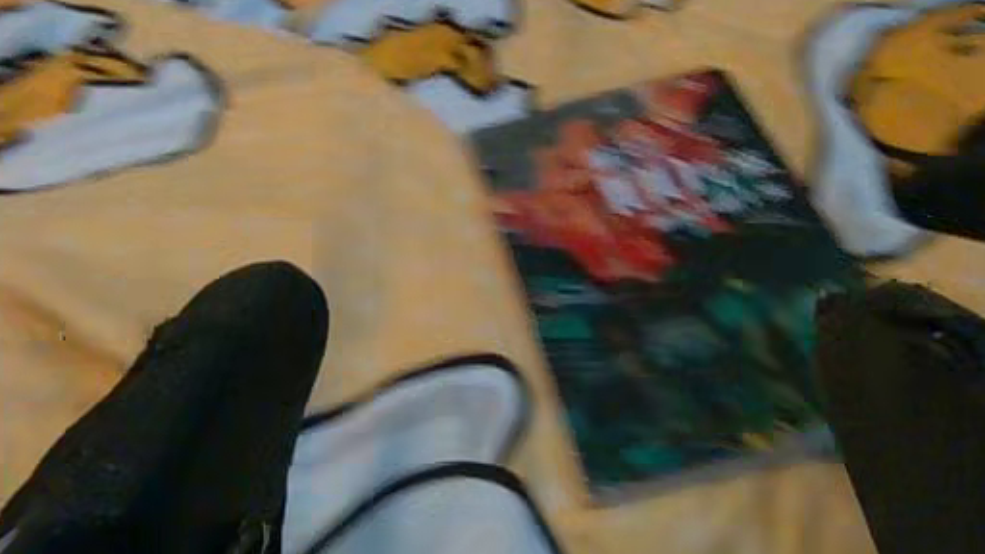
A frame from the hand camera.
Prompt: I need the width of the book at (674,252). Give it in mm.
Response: About 133 mm across.

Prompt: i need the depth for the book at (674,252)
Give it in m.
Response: The book at (674,252) sits about 0.338 m away.

